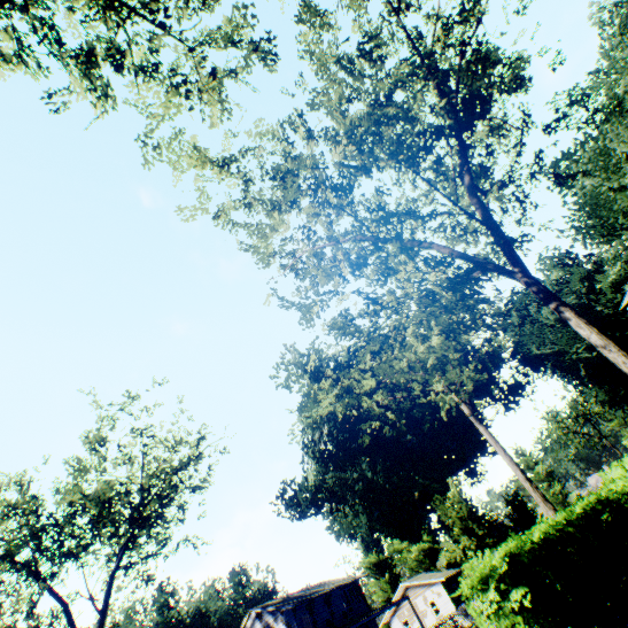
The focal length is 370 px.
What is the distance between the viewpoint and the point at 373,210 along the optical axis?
16869mm

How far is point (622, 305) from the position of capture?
28.2 feet

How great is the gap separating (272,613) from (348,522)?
1275cm

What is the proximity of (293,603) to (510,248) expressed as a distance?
36.5 meters

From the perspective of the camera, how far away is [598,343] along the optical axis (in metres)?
12.5

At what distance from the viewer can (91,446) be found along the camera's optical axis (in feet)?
110

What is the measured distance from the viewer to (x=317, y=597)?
37.7m

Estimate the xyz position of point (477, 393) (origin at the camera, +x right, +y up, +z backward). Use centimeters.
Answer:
(2206, -1050, -5030)

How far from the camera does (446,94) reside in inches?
630

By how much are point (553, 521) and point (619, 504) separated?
9808 mm

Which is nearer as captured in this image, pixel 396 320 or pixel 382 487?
pixel 396 320

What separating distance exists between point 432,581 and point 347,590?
45.0 ft

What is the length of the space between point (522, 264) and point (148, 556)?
143ft

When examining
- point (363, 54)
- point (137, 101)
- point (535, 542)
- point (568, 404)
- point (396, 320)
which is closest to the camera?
point (535, 542)

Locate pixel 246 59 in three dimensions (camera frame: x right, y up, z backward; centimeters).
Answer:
(-175, 665, -919)

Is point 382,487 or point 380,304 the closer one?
point 380,304

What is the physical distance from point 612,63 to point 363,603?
55.4 meters

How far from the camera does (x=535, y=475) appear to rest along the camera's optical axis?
230 feet

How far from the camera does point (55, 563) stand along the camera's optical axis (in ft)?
116

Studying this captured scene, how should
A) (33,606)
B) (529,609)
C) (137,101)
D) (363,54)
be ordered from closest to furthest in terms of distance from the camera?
(529,609) < (137,101) < (363,54) < (33,606)

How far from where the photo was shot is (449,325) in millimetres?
16414

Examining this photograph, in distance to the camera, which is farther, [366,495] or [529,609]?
[366,495]

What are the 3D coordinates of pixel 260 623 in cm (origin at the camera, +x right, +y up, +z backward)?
(-523, -3002, -3749)
